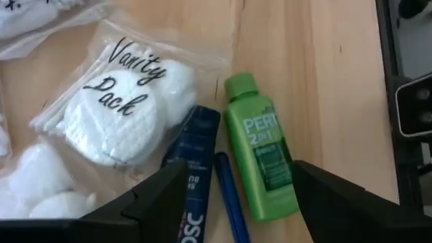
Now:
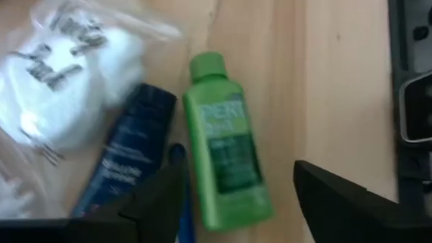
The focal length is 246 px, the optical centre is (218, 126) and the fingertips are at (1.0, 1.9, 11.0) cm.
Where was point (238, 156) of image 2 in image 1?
[278, 160]
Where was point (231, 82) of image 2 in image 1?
[262, 96]
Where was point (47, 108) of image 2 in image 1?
[121, 132]
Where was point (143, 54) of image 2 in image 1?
[195, 81]
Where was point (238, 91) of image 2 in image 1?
[270, 104]
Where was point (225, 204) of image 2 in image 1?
[270, 200]
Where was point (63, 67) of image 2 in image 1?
[130, 96]
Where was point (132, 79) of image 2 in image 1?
[189, 103]
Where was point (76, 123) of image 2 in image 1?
[146, 142]
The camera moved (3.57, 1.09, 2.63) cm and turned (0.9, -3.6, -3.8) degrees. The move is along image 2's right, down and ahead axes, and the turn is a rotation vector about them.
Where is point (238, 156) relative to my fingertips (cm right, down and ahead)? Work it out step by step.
Match in image 1: (278, 160)
Lens distortion: small
Without the rotation = (278, 160) rotated by (-0.9, 3.6, 3.8) degrees = (292, 169)
Shift in x = 292 - 238 = 54 px
Pixels from centre = 292 - 218 = 74 px
Depth = (focal length × move right - pixels from centre × move ahead) / shift = (246 × 3.57 - 74 × 2.63) / 54 = (878.22 - 194.62) / 54 = 683.6 / 54 = 12.7 cm
Right of the camera = (x - centre x) × depth / focal length = (238 - 218) × 12.7 / 246 = 1.0 cm
Down from the camera = (y - centre y) × depth / focal length = (156 - 126) × 12.7 / 246 = 1.5 cm
Offset = (right, down, depth) - fingertips = (1.0, 1.5, 12.7) - (1.0, 1.9, 11.0) = (0.0, -0.4, 1.7) cm
If I closed now, would that point be between the fingertips? no
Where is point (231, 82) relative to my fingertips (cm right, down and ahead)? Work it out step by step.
Match in image 1: (262, 96)
Lens distortion: small
Without the rotation = (262, 96) rotated by (-0.9, 3.6, 3.8) degrees = (280, 103)
Shift in x = 280 - 231 = 49 px
Pixels from centre = 280 - 218 = 62 px
Depth = (focal length × move right - pixels from centre × move ahead) / shift = (246 × 3.57 - 62 × 2.63) / 49 = (878.22 - 163.06) / 49 = 715.16 / 49 = 14.6 cm
Right of the camera = (x - centre x) × depth / focal length = (231 - 218) × 14.6 / 246 = 0.8 cm
Down from the camera = (y - centre y) × depth / focal length = (82 - 126) × 14.6 / 246 = -2.6 cm
Offset = (right, down, depth) - fingertips = (0.8, -2.6, 14.6) - (1.0, 1.9, 11.0) = (-0.2, -4.5, 3.6) cm
If I closed now, would that point be between the fingertips? no
